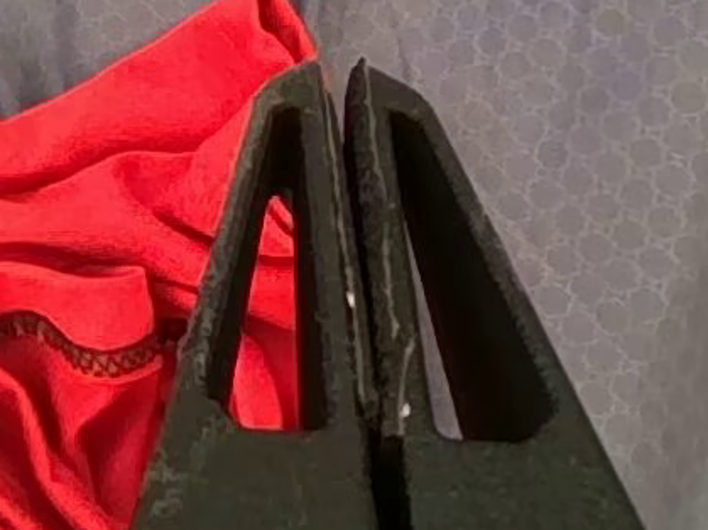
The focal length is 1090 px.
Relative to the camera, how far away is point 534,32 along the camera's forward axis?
0.917 feet

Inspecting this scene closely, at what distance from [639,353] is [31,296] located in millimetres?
143

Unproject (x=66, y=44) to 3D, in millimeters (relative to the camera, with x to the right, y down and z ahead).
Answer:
(-81, -61, 294)

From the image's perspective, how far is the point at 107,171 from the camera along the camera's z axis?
25.6cm

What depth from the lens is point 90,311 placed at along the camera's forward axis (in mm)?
238

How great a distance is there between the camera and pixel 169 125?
0.261 metres

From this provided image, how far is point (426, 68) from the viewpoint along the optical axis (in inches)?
11.02

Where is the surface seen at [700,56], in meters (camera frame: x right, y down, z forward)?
(0.085, -0.053, 0.278)

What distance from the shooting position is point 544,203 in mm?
276

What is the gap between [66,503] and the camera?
23.9 centimetres

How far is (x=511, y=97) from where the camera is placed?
279 mm

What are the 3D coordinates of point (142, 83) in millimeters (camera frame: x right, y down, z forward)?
(-52, -44, 258)

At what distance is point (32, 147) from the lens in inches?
10.27
